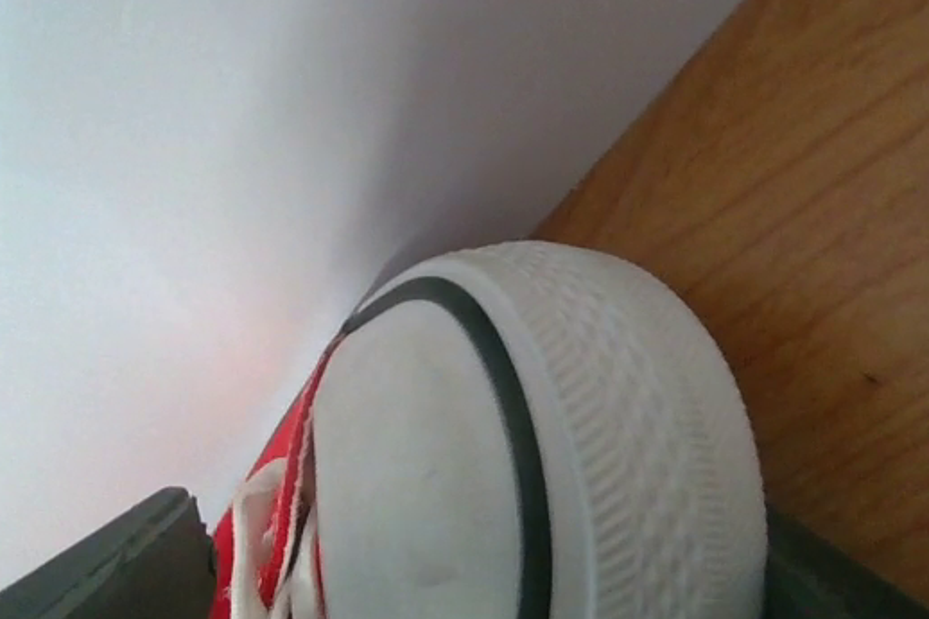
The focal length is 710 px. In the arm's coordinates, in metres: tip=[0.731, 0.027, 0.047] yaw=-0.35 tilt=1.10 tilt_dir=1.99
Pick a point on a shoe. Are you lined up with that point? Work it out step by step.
Shoe: at (501, 508)
Spot straight below the gripper: (455, 524)
Offset right in the image: about 0.023 m
Offset up in the image: about 0.003 m
Image right, in the arm's axes = (cos(yaw), sin(yaw)) = (cos(-0.35), sin(-0.35)) = (0.939, -0.343)
Image up, in the arm's axes = (-sin(yaw), cos(yaw)) = (0.343, 0.939)
Move = offset right * image right + offset up * image up = 0.023 * (0.939, -0.343) + 0.003 * (0.343, 0.939) = (0.023, -0.005) m
Goal = tip + move = (0.731, 0.027) + (0.023, -0.005) = (0.754, 0.022) m
Length of the move = sqrt(0.023^2 + (-0.005)^2) = 0.024 m
Lined up (within 0.02 m)? 0.024 >= 0.02, so no
